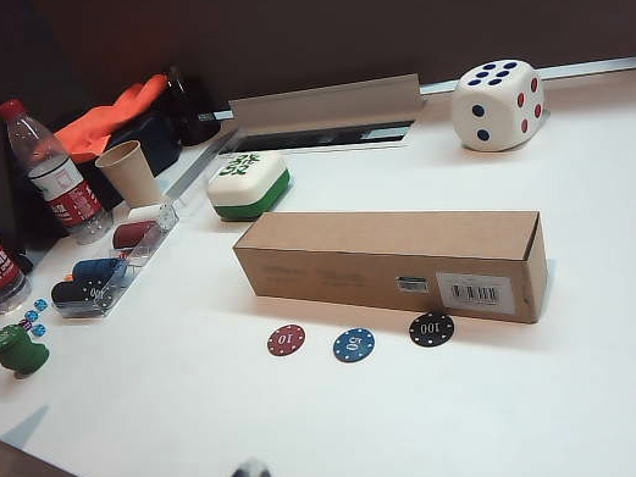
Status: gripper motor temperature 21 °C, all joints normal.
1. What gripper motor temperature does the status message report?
21 °C
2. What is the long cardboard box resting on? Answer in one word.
Desk
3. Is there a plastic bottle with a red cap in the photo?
Yes, a plastic bottle with a red cap stands on the left.
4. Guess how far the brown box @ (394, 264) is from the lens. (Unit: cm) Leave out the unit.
48.4
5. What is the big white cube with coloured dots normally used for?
Rolling random numbers in games
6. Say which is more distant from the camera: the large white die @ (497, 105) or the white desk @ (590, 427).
large white die
